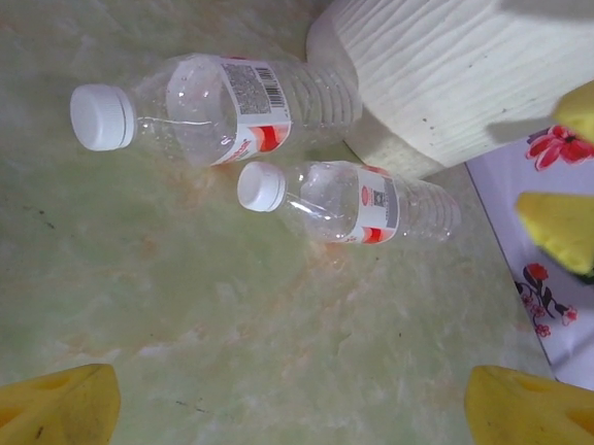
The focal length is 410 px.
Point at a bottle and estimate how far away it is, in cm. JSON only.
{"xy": [211, 109], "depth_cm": 22.3}
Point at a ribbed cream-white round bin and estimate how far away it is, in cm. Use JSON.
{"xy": [464, 69], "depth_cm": 31.4}
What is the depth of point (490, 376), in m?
0.083
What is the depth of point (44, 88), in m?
0.221
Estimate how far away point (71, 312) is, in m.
0.192
